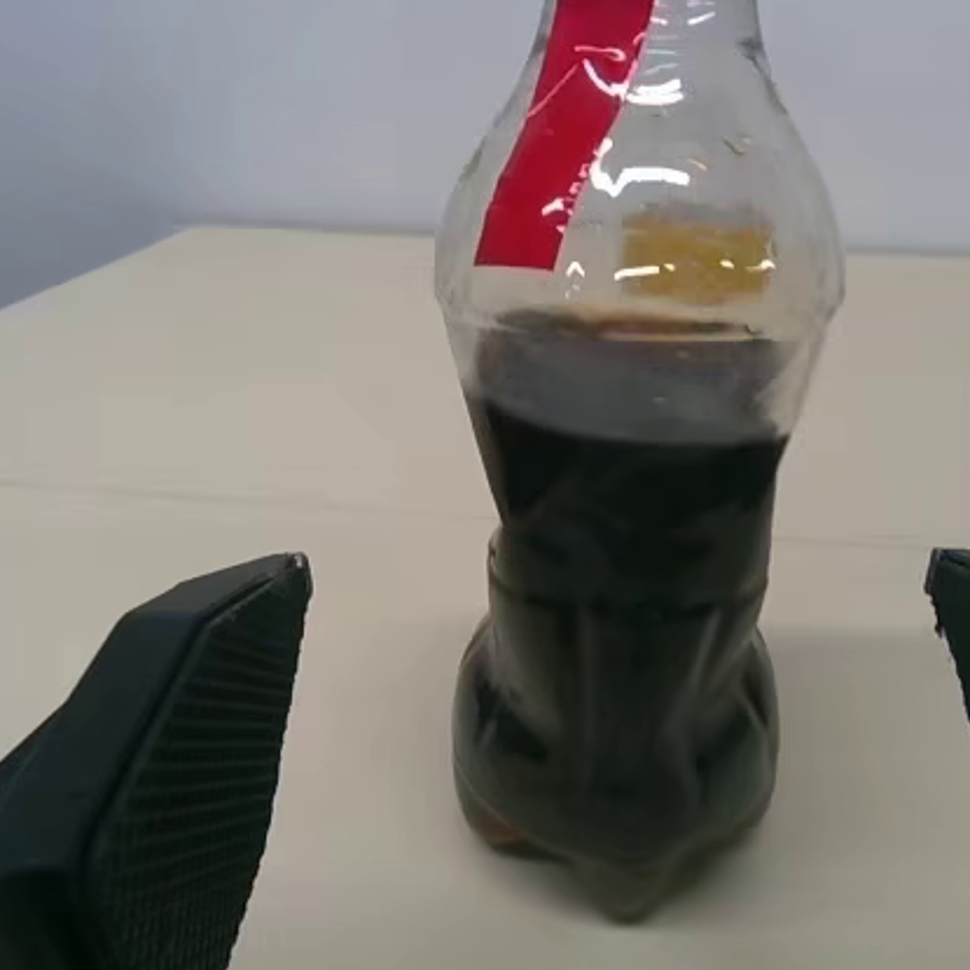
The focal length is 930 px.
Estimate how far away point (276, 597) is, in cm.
9.1
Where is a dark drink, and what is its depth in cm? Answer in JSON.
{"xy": [669, 770], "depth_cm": 14.8}
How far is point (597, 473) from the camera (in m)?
0.123
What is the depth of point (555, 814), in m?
0.152
